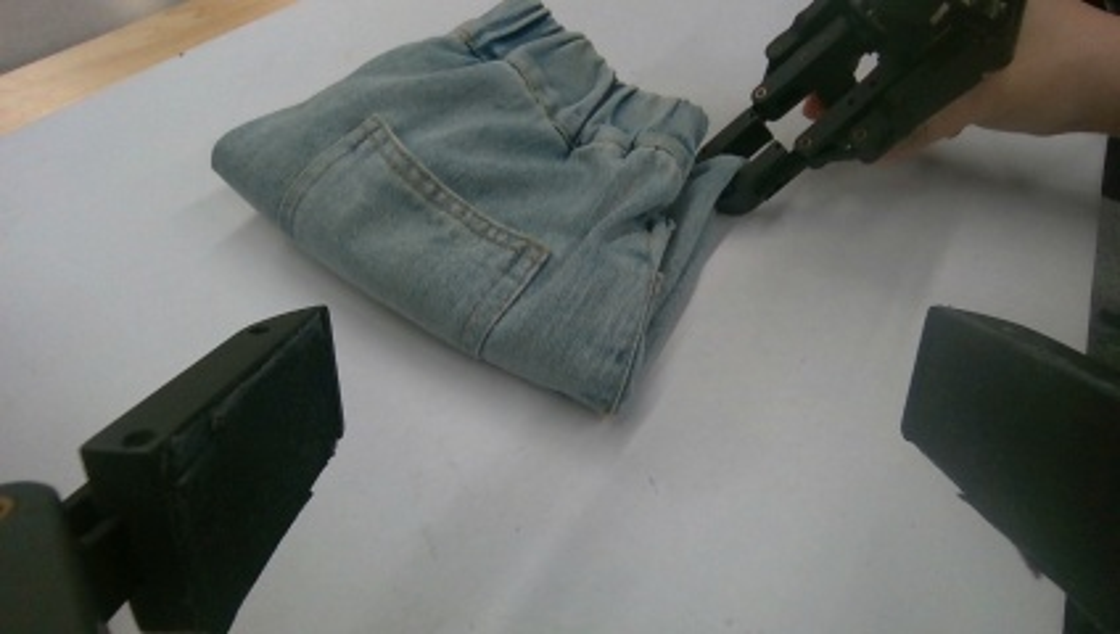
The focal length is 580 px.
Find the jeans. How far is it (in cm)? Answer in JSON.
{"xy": [479, 178], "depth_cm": 22.6}
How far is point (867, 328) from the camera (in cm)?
24.8
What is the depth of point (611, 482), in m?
0.202
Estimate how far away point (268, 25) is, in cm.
37.6
